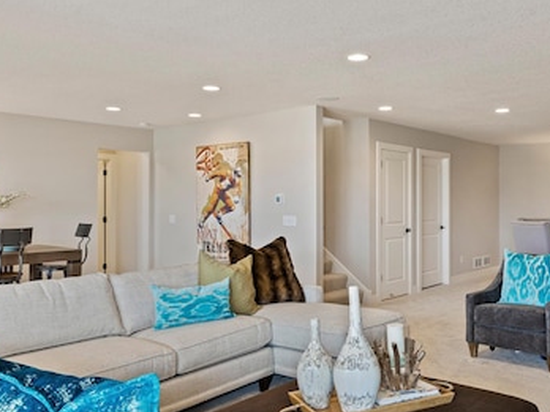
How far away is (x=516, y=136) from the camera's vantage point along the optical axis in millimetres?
8450

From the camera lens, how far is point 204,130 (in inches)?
288

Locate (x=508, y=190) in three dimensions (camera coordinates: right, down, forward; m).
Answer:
(4.17, -0.28, 9.74)

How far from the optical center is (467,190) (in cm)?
882

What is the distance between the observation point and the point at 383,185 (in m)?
6.99

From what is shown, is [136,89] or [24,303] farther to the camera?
[136,89]

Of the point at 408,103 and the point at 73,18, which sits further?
the point at 408,103

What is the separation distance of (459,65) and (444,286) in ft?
15.3

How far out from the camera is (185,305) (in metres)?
3.48

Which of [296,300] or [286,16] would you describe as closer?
[286,16]

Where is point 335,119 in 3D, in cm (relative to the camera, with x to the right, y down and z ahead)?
(74, -104, 667)

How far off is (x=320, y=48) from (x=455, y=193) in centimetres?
546

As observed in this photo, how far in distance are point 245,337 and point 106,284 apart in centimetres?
90

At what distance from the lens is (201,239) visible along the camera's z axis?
735 cm

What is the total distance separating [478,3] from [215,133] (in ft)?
15.3

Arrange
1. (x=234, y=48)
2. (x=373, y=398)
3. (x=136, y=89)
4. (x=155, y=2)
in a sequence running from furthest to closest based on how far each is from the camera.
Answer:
(x=136, y=89), (x=234, y=48), (x=155, y=2), (x=373, y=398)

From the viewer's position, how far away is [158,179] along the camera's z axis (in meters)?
8.09

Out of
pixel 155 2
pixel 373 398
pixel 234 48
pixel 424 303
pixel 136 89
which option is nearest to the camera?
pixel 373 398

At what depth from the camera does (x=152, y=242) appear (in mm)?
8213

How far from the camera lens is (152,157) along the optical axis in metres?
8.17

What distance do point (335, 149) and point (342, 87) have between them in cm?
206

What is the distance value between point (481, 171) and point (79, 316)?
25.2 feet

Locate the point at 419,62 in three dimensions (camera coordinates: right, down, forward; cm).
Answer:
(107, -106, 408)
